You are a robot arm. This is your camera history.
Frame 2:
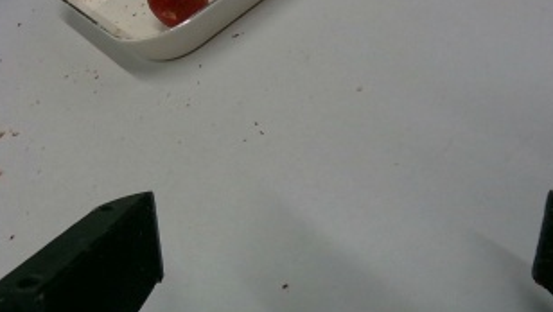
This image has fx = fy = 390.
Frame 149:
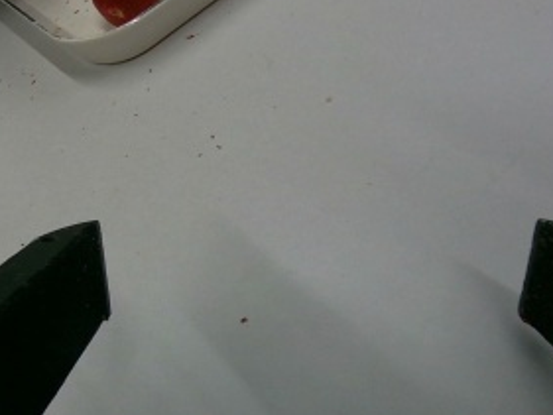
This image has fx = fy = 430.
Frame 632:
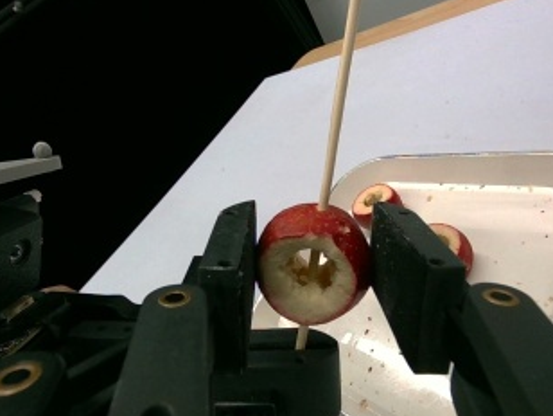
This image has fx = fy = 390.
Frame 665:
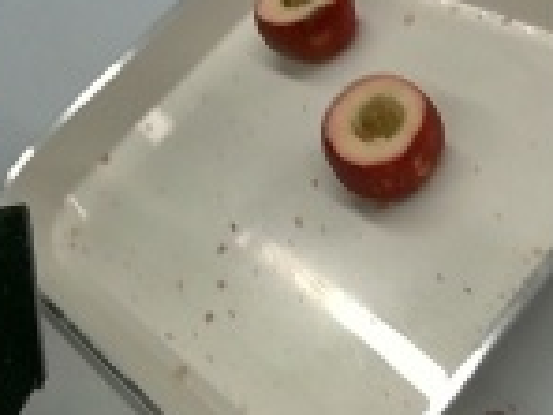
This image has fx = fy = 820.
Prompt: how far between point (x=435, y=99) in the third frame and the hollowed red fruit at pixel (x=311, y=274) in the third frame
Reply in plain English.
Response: The actual distance between point (x=435, y=99) in the third frame and the hollowed red fruit at pixel (x=311, y=274) in the third frame is close to 0.266 m.

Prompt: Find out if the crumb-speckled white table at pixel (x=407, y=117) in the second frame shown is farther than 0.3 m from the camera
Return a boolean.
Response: false

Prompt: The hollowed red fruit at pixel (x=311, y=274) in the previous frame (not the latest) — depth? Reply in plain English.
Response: The hollowed red fruit at pixel (x=311, y=274) in the previous frame (not the latest) is at a depth of 0.084 m.

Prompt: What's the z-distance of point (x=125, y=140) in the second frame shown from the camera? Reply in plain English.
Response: Point (x=125, y=140) in the second frame shown has a depth from the camera of 0.164 m.

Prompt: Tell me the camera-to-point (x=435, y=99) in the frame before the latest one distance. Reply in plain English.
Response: Seen from the camera, point (x=435, y=99) in the frame before the latest one lies at a depth of 0.302 m.

